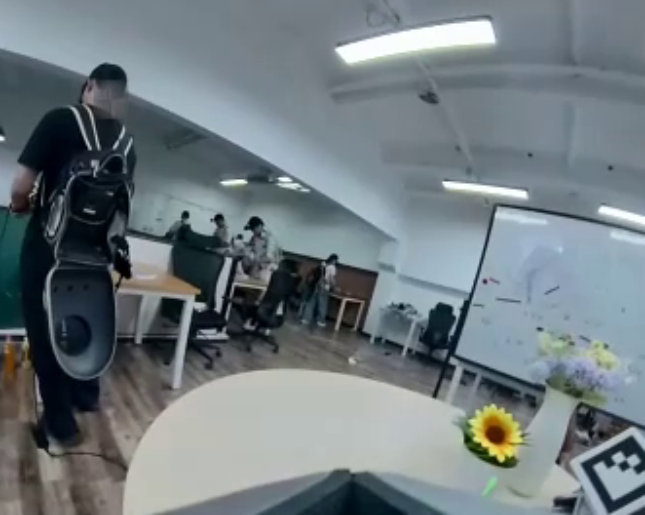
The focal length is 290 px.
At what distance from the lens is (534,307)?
119.6 cm

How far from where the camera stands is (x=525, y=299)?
1.237 metres

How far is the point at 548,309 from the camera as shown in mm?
1150

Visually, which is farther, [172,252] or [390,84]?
[390,84]

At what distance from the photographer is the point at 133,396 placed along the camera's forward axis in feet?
5.057

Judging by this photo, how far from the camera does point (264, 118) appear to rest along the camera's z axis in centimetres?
315.5

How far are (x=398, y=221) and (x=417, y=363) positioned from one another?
259.7cm

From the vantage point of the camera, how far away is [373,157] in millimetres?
4565

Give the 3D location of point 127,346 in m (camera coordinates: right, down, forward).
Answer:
(-1.688, 0.681, 2.219)

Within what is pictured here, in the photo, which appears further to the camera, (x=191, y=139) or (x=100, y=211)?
(x=191, y=139)

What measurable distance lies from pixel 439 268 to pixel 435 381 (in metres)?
2.028

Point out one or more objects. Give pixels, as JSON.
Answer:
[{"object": "backpack", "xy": [76, 266]}]

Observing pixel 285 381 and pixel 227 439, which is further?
pixel 285 381

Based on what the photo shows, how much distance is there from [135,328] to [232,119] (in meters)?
2.168

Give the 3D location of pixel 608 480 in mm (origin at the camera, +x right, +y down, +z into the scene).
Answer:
(206, 149, 112)

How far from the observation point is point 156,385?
5.780 ft

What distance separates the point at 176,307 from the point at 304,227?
3.557 m

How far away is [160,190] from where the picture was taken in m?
4.822
